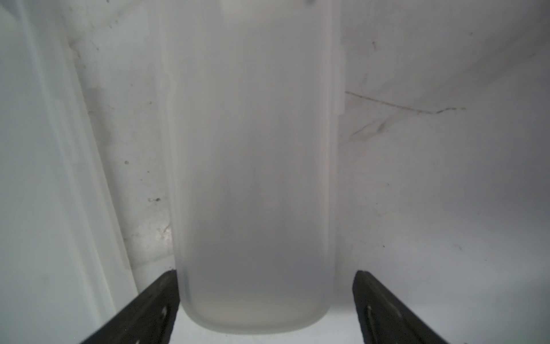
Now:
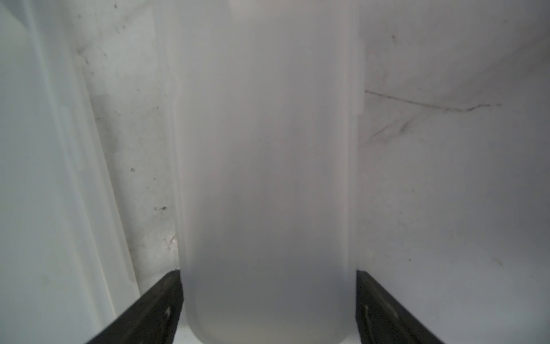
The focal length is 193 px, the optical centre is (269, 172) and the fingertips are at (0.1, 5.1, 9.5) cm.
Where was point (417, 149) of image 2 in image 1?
[392, 146]
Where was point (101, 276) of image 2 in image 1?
[97, 266]
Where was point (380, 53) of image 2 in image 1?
[360, 58]
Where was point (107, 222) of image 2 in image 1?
[102, 213]
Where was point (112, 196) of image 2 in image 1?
[106, 188]
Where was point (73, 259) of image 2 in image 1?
[69, 251]
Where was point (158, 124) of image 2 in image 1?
[151, 118]
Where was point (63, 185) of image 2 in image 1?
[58, 178]
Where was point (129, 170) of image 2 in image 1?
[122, 163]
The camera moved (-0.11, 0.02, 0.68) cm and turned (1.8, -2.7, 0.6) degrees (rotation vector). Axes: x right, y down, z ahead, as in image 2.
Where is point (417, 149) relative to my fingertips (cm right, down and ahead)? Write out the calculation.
Match in image 1: (392, 146)
Lens distortion: small
Without the rotation = (392, 146) rotated by (-1.8, 2.7, -0.6) degrees = (404, 150)
Parallax in x = 404 - 417 = -13 px
Pixels from centre = 404 - 269 = 135 px
Depth = (focal length × move right - pixels from centre × move ahead) / parallax = (193 × (-0.11) - 135 × 0.68) / (-13) = (-21.23 - 91.8) / (-13) = -113.03 / (-13) = 8.7 cm
Right of the camera = (x - centre x) × depth / focal length = (417 - 269) × 8.7 / 193 = 6.7 cm
Down from the camera = (y - centre y) × depth / focal length = (149 - 172) × 8.7 / 193 = -1.0 cm
Offset = (right, down, depth) - fingertips = (6.7, -1.0, 8.7) - (0.1, 5.1, 9.5) = (6.6, -6.1, -0.8) cm
Between the fingers? no
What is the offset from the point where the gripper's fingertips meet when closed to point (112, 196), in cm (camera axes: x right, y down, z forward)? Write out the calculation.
Match in image 1: (106, 188)
Lens distortion: small
Without the rotation = (106, 188) rotated by (-1.8, 2.7, -0.6) degrees = (121, 195)
Parallax in x = 121 - 112 = 9 px, too small to triangulate
Depth by eye ≈ 9.7 cm
Right of the camera = (x - centre x) × depth / focal length = (112 - 269) × 9.7 / 193 = -7.9 cm
Down from the camera = (y - centre y) × depth / focal length = (196 - 172) × 9.7 / 193 = 1.2 cm
Offset = (right, down, depth) - fingertips = (-7.9, 1.2, 9.7) - (0.1, 5.1, 9.5) = (-8.0, -3.9, 0.2) cm
Between the fingers? no
